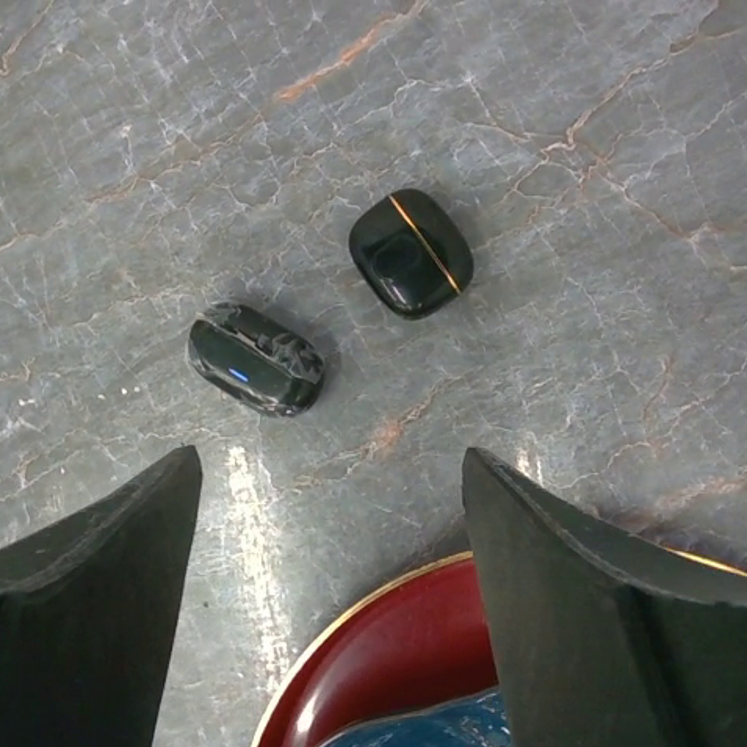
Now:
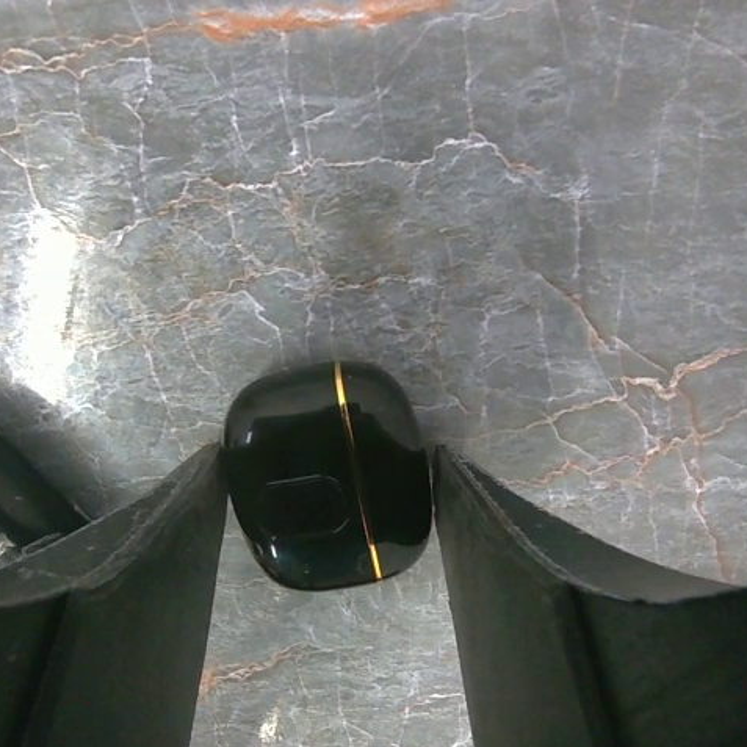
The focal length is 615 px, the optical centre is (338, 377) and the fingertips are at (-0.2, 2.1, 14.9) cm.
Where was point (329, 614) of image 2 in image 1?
[448, 353]
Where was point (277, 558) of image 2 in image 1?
[398, 294]
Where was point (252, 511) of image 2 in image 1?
[373, 277]
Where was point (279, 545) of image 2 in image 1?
[395, 284]
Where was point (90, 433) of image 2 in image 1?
[289, 298]
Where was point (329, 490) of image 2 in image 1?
[405, 241]
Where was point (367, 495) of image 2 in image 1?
[423, 243]
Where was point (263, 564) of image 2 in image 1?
[389, 306]
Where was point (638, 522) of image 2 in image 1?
[598, 222]
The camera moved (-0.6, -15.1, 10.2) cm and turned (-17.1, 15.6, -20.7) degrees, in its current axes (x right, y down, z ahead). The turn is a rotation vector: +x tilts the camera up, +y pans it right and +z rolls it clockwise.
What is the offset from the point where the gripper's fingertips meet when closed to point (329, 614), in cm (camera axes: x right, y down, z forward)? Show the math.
Same point in image 1: (448, 353)
Lens distortion: small
Without the rotation = (448, 353) rotated by (17.1, -15.6, 20.7) degrees = (319, 178)
Disparity in y = 178 - 614 = -436 px
Pixels from centre = 178 - 377 = -199 px
Depth = (focal length · move down - pixels from centre · move ahead) / disparity = (615 · (-15.1) - (-199) · 10.2) / (-436) = (-9286.5 - (-2029.8)) / (-436) = -7256.7 / (-436) = 16.6 cm
Right of the camera = (x - centre x) · depth / focal length = (329 - 338) · 16.6 / 615 = -0.2 cm
Down from the camera = (y - centre y) · depth / focal length = (614 - 377) · 16.6 / 615 = 6.4 cm
Offset = (right, down, depth) - fingertips = (-0.2, 6.4, 16.6) - (-0.2, 2.1, 14.9) = (0.0, 4.3, 1.7) cm
Would the fingertips close on that exact spot? no
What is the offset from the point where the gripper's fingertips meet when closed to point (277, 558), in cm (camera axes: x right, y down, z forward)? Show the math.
Same point in image 1: (398, 294)
Lens distortion: small
Without the rotation = (398, 294) rotated by (17.1, -15.6, 20.7) degrees = (293, 94)
Disparity in y = 94 - 558 = -464 px
Pixels from centre = 94 - 377 = -283 px
Depth = (focal length · move down - pixels from centre · move ahead) / disparity = (615 · (-15.1) - (-283) · 10.2) / (-464) = (-9286.5 - (-2886.6)) / (-464) = -6399.9 / (-464) = 13.8 cm
Right of the camera = (x - centre x) · depth / focal length = (277 - 338) · 13.8 / 615 = -1.4 cm
Down from the camera = (y - centre y) · depth / focal length = (558 - 377) · 13.8 / 615 = 4.1 cm
Offset = (right, down, depth) - fingertips = (-1.4, 4.1, 13.8) - (-0.2, 2.1, 14.9) = (-1.2, 2.0, -1.1) cm
Would the fingertips close on that exact spot? yes
